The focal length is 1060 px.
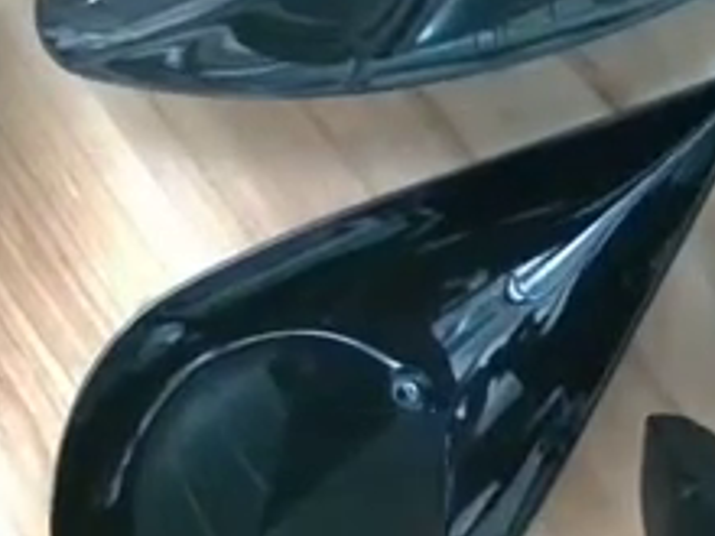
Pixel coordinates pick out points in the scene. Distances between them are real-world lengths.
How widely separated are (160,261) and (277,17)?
37mm

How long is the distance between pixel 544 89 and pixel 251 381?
0.046m

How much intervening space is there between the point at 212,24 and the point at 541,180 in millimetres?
38

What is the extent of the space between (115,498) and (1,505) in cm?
2.3

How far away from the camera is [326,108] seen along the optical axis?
0.126 m

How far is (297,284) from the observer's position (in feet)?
0.367

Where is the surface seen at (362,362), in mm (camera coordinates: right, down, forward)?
(1, 10, 111)

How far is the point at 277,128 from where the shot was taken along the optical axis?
127 millimetres

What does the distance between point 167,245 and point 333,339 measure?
30 millimetres

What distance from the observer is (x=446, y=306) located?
0.105 metres

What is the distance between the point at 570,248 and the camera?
99 mm

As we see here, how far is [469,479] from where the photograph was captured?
0.106 m

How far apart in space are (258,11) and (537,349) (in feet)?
0.148

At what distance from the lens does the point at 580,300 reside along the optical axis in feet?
0.326

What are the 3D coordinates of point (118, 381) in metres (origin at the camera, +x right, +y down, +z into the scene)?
(-0.027, 0.013, 0.122)

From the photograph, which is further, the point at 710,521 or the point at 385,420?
the point at 385,420

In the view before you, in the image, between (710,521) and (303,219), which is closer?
(710,521)

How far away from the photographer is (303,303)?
11.2 centimetres

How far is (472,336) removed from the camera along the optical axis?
0.342 feet

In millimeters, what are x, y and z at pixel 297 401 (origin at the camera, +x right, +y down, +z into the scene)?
(-6, 14, 115)
